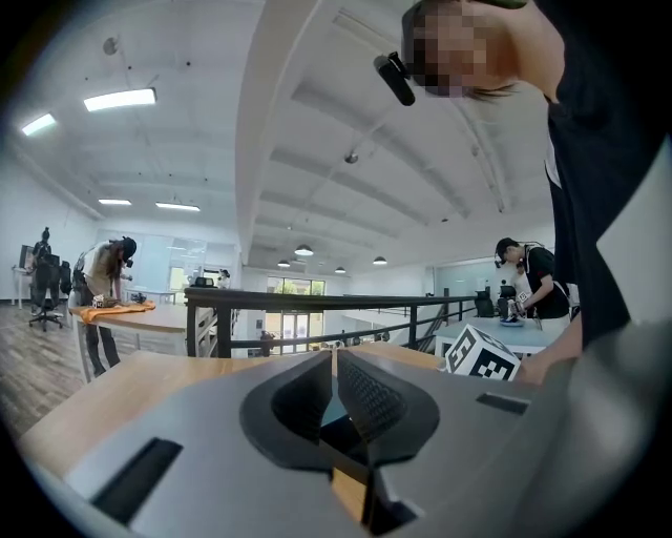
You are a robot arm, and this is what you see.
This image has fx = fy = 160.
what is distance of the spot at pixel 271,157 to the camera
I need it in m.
The camera sees the spot at pixel 271,157 at a depth of 2.80 metres.

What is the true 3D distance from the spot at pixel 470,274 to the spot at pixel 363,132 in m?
The distance separating the spot at pixel 470,274 and the spot at pixel 363,132 is roughly 6.55 metres.

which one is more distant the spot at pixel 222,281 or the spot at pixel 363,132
Comparing the spot at pixel 222,281 with the spot at pixel 363,132, the object at greater depth is the spot at pixel 222,281.

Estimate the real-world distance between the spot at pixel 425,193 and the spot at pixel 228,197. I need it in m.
The Euclidean distance from the spot at pixel 425,193 to the spot at pixel 228,197 measures 5.84 metres.

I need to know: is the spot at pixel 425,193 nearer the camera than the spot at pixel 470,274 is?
yep

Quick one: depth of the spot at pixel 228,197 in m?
The depth at the spot at pixel 228,197 is 4.07 metres.

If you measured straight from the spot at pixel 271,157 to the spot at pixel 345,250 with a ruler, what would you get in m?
From the spot at pixel 271,157 to the spot at pixel 345,250 it is 5.19 metres.

